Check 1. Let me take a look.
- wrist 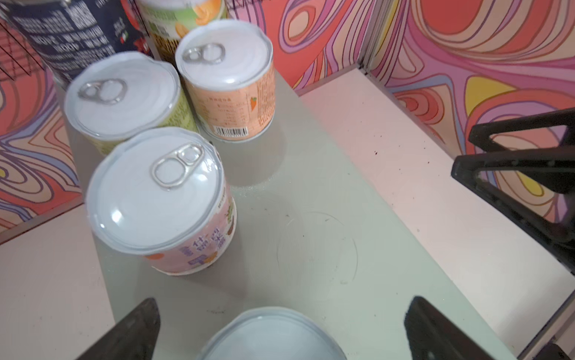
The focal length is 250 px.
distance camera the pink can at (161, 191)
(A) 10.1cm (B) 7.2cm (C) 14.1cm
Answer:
C
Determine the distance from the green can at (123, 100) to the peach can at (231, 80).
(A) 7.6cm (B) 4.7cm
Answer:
A
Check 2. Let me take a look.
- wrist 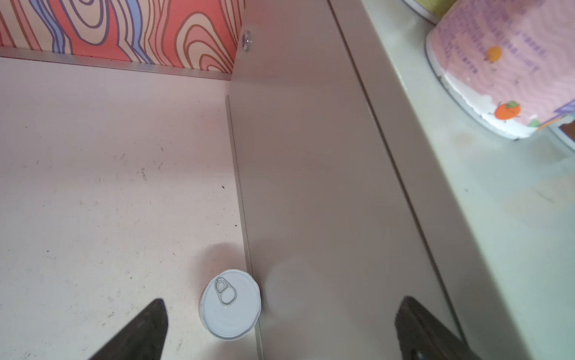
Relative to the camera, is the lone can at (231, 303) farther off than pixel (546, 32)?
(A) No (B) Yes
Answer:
B
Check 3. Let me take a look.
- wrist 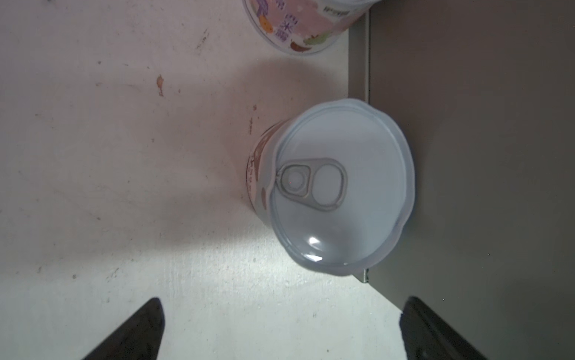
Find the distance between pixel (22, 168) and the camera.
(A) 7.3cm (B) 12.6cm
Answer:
B
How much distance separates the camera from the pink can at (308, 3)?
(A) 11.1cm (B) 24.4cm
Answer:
A
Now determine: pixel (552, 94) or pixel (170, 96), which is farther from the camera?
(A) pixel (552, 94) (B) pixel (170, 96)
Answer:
B
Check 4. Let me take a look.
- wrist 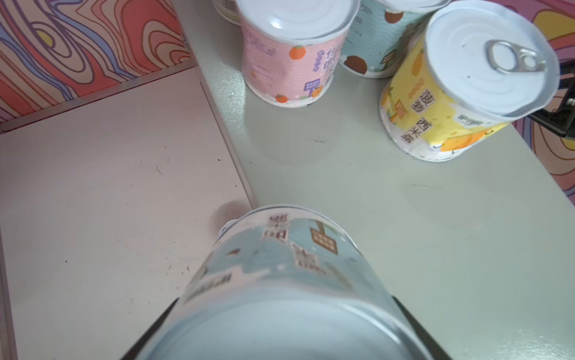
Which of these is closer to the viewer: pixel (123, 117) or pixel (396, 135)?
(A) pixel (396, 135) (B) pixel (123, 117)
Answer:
A
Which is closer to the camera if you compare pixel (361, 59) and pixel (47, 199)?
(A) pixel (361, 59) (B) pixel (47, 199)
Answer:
A
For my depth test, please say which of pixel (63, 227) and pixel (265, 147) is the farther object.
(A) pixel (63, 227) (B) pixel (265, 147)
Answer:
A
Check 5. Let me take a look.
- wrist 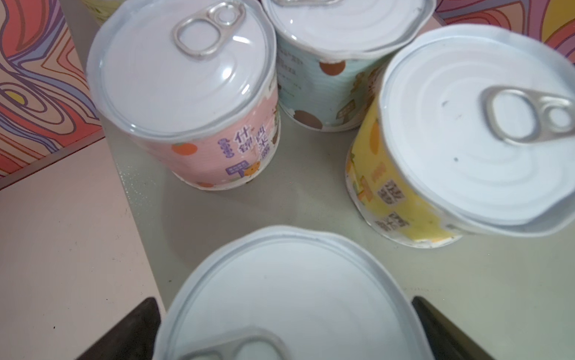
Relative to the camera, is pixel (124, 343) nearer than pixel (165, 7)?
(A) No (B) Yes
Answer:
B
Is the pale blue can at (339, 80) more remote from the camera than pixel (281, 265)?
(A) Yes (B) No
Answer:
A
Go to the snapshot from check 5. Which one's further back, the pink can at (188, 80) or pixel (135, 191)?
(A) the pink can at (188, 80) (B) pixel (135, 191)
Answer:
B
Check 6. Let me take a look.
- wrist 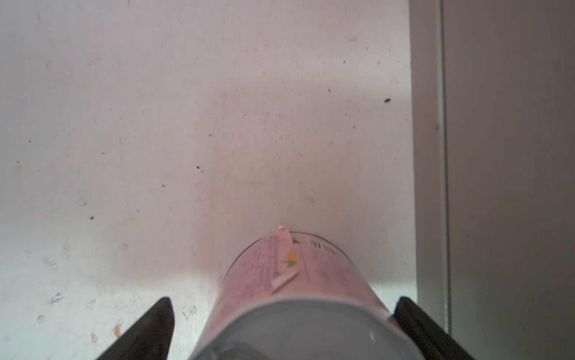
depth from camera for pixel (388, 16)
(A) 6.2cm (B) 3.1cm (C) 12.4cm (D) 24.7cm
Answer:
C
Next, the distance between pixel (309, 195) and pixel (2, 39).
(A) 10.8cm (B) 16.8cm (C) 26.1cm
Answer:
B
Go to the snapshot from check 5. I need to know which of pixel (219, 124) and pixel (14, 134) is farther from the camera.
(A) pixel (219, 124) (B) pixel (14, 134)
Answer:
B
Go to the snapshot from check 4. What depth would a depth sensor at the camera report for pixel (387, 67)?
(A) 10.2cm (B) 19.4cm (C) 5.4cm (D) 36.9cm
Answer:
B
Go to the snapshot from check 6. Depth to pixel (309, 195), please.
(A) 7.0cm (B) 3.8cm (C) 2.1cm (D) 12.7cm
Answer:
D
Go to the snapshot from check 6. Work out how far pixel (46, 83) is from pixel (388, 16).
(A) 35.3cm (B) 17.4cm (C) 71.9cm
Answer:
B
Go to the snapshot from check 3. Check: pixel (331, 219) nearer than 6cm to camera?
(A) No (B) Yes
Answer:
A
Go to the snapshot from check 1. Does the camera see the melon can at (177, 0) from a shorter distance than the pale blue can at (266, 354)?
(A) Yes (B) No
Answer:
B
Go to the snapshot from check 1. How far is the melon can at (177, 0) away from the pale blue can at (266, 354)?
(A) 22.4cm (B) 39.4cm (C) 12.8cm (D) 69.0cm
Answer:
A
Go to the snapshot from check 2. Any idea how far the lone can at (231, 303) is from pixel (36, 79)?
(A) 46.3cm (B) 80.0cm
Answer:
A
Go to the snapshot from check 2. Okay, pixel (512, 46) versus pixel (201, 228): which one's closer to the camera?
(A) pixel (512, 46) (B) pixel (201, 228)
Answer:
A
